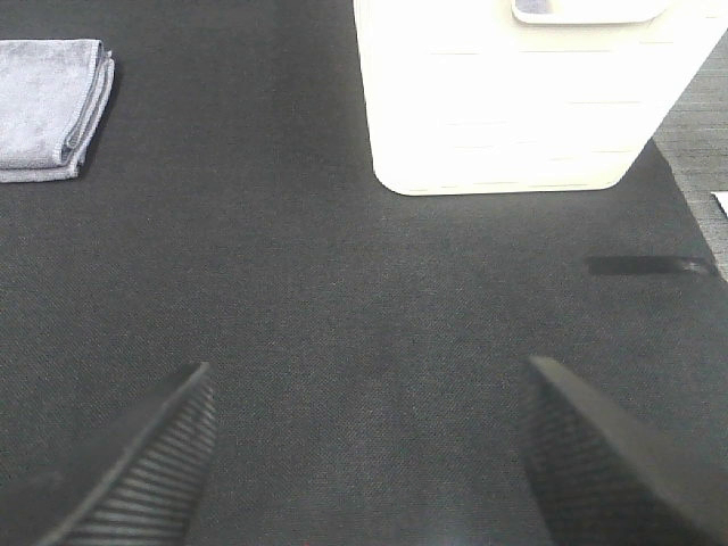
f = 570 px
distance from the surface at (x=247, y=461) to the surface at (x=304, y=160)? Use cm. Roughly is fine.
25 centimeters
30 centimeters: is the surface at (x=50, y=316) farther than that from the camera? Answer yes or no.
Yes
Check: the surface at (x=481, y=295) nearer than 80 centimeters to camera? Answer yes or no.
Yes
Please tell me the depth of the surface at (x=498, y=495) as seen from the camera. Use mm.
329 millimeters
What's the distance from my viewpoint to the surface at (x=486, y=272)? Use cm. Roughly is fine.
43 centimeters
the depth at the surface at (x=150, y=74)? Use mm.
552 millimeters
